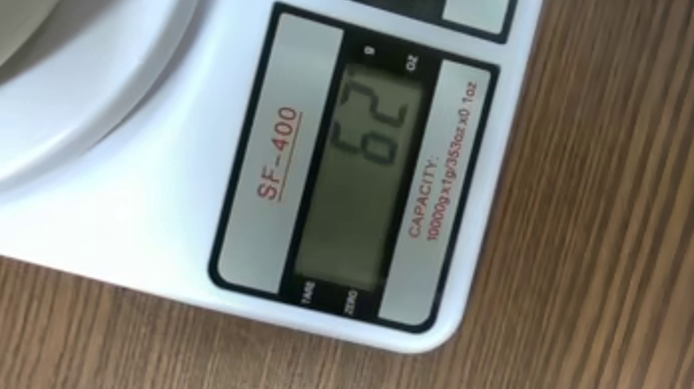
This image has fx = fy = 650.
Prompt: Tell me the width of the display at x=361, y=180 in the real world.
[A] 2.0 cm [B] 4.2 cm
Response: A

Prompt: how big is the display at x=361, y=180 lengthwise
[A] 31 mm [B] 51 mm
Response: B

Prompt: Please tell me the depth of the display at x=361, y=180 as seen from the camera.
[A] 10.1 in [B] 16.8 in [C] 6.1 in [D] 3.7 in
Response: C

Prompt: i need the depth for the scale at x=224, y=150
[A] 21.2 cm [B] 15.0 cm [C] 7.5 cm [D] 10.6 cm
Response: B

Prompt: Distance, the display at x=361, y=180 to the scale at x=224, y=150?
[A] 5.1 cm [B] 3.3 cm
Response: B

